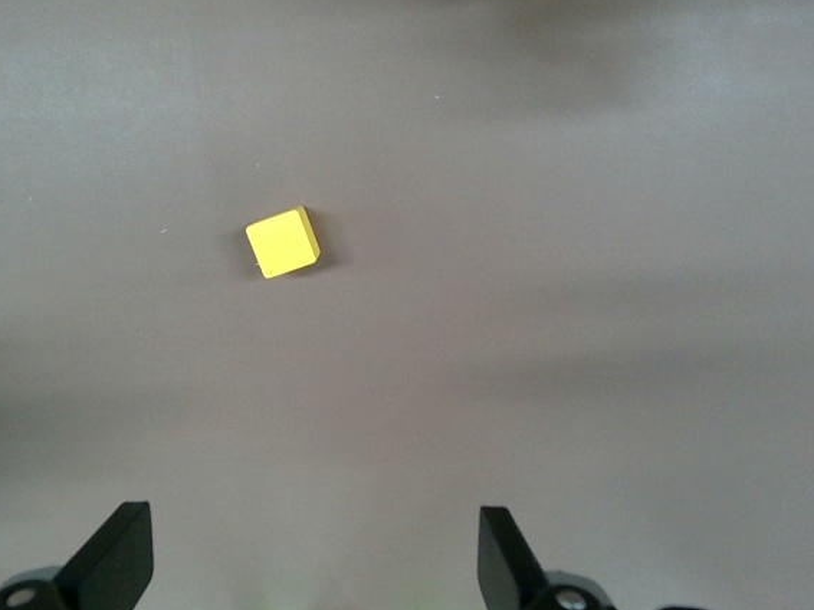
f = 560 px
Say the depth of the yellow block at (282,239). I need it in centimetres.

About 49.0cm

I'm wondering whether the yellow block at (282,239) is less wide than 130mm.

Yep

